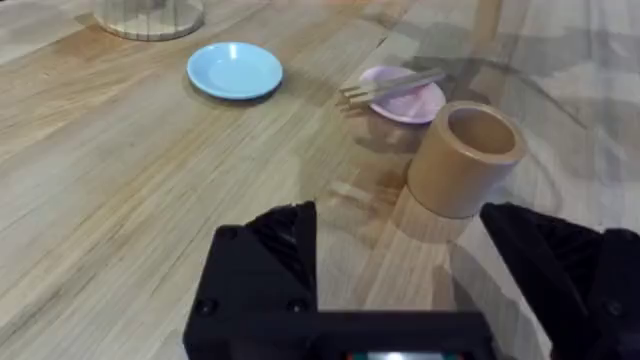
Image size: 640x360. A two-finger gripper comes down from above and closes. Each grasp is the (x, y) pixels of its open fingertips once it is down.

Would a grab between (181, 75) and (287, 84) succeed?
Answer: Yes

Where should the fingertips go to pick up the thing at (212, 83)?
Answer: [[181, 76], [287, 80]]

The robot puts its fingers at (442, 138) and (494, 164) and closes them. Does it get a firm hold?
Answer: No

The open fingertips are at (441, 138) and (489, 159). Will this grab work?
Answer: No

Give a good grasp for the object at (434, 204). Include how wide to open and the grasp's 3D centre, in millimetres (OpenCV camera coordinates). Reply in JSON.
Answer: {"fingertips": [[409, 134], [515, 193]], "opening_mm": 80, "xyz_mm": [99, -15, 251]}

